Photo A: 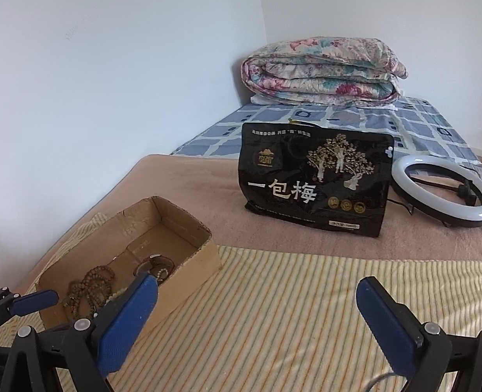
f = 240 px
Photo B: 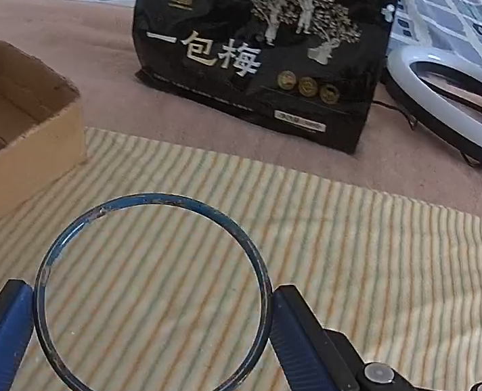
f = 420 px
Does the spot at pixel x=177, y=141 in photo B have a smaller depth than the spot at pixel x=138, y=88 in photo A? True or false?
True.
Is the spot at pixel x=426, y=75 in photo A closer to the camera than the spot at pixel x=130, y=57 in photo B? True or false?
False.
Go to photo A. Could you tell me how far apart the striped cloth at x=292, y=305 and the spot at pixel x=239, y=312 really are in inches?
Roughly 2.5 in.
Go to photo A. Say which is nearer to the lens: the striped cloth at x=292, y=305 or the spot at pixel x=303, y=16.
The striped cloth at x=292, y=305.
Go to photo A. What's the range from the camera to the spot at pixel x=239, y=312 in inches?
Roughly 10.3 in.
